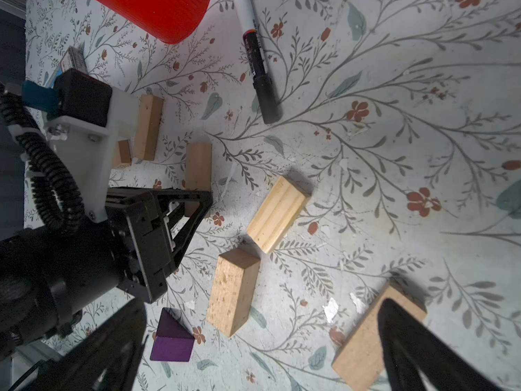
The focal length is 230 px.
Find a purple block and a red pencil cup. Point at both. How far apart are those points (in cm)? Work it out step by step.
Purple block: pixel (174, 341), depth ≈ 25.1 cm
Red pencil cup: pixel (162, 3), depth ≈ 23.1 cm
Offset across the image ≈ 32.8 cm
Depth offset = 25.1 - 23.1 = 2.0 cm
Straight-line distance = sqrt(offset across the image^2 + depth offset^2) = sqrt(32.8^2 + 2.0^2) = 32.9 cm
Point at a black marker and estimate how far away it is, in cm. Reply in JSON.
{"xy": [257, 61], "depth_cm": 20.9}
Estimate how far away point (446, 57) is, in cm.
15.4
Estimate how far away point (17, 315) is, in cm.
11.3
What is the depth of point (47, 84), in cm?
47.0
